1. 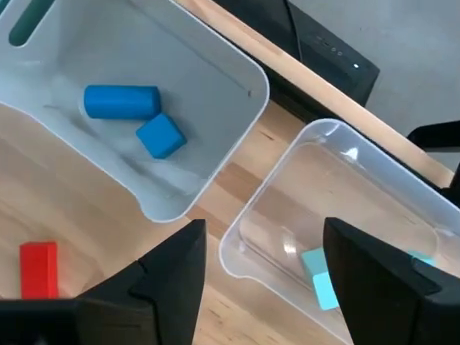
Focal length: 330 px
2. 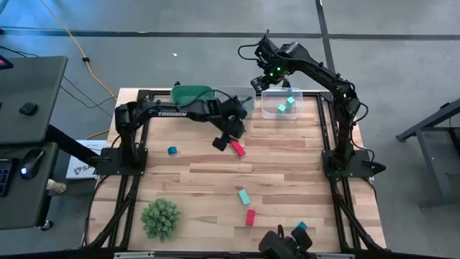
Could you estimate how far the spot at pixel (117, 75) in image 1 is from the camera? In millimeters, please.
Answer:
323
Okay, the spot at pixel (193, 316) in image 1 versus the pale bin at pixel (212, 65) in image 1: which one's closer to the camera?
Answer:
spot at pixel (193, 316) in image 1
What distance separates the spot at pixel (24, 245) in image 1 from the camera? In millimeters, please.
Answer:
321
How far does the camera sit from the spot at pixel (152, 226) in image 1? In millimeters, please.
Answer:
329
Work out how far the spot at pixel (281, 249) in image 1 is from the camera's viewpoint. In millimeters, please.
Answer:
324
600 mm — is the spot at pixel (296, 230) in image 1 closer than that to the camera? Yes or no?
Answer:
yes
